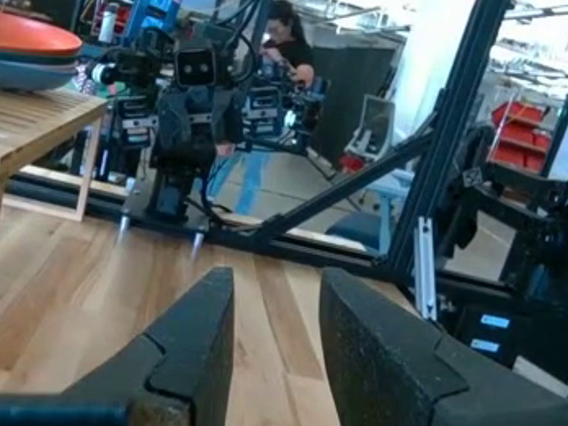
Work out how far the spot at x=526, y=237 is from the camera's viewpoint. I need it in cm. 87.9 cm.
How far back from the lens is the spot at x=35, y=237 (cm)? 61.3 cm.
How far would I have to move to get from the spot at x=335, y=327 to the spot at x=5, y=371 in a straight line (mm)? 367 mm.
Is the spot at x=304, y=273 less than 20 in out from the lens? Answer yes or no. No.
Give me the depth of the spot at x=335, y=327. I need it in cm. 9.6 cm.
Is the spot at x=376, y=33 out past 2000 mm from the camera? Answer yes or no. Yes.
